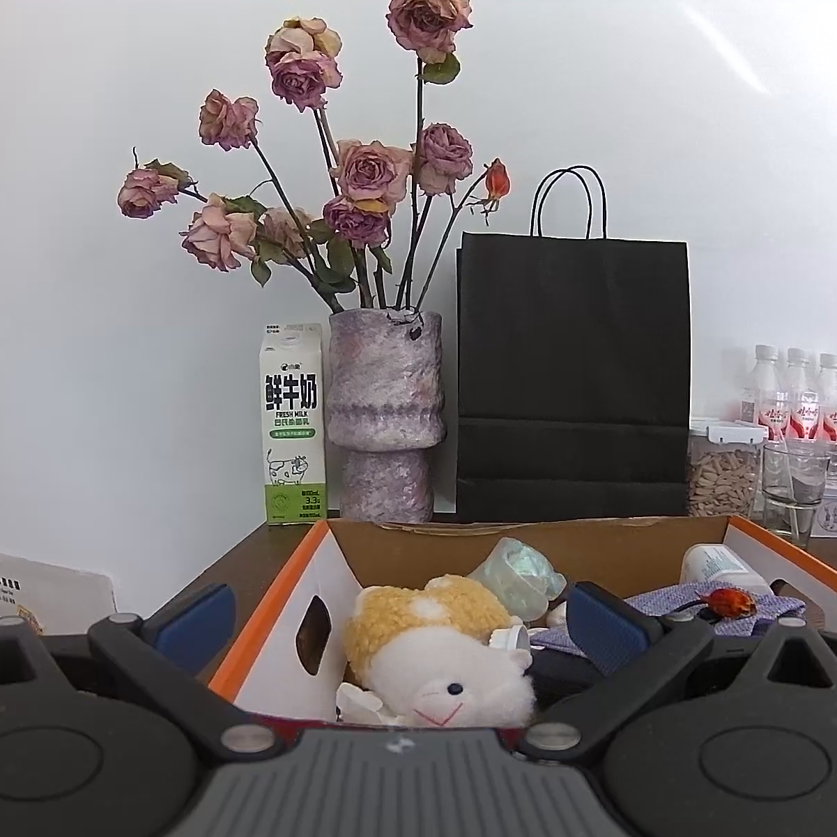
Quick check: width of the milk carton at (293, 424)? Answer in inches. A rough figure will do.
About 3 inches across.

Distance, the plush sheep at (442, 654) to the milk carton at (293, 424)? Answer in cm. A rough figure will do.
Close to 40 centimetres.

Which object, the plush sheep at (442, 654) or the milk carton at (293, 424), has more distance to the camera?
Farther: the milk carton

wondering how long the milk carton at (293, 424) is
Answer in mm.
Roughly 232 millimetres at its longest.

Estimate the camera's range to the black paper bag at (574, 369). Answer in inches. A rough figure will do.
Depth: 20 inches.

